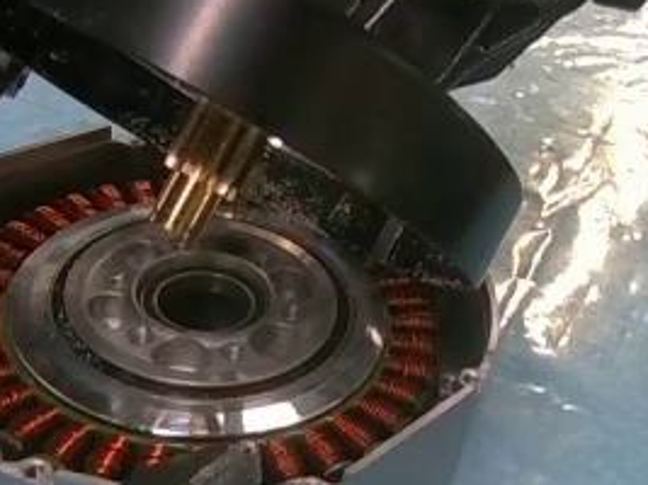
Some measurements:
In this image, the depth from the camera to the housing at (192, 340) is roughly 135 millimetres.
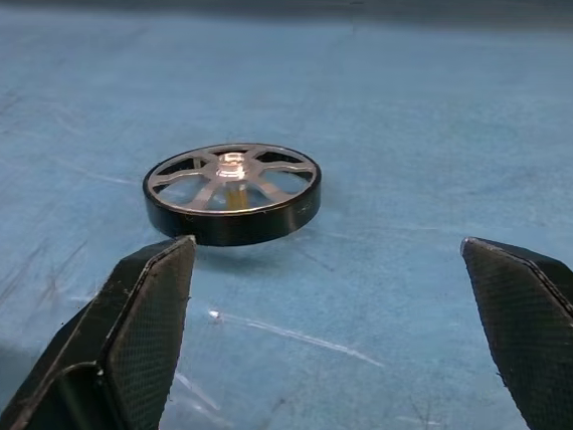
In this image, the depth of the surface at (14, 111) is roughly 307 millimetres.
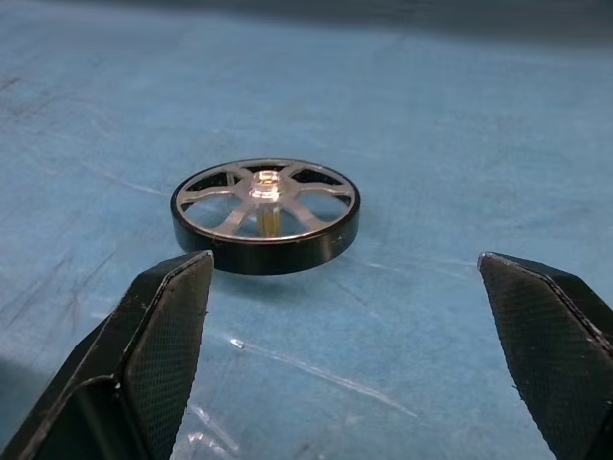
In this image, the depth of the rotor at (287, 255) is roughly 153 millimetres.
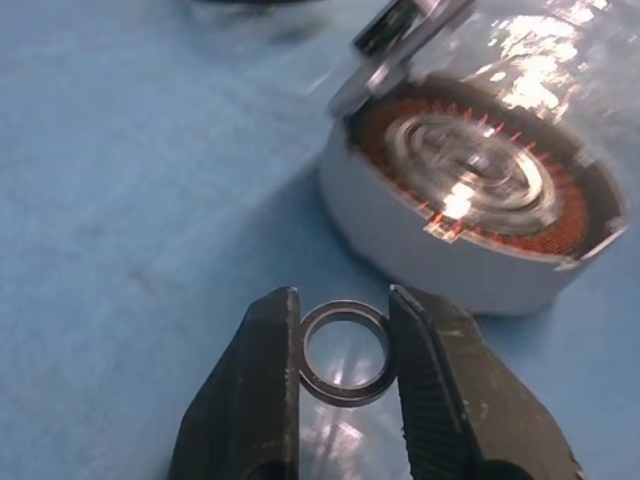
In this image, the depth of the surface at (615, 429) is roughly 134 millimetres.
